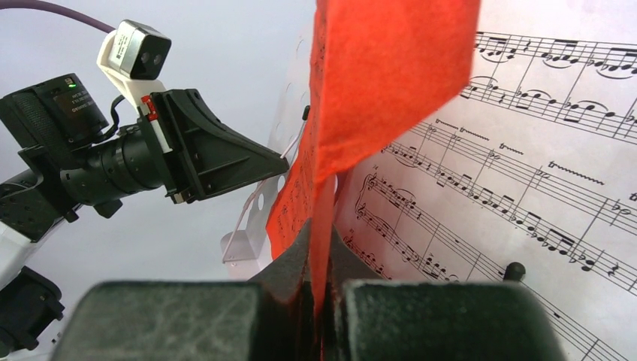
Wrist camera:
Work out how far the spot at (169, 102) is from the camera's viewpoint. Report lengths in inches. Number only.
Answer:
10.7
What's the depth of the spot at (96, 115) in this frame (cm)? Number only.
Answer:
29.9
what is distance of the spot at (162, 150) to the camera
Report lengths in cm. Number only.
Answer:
27.4
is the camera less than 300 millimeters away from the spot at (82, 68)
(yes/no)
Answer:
no
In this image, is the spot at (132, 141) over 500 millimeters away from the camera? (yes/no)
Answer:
no
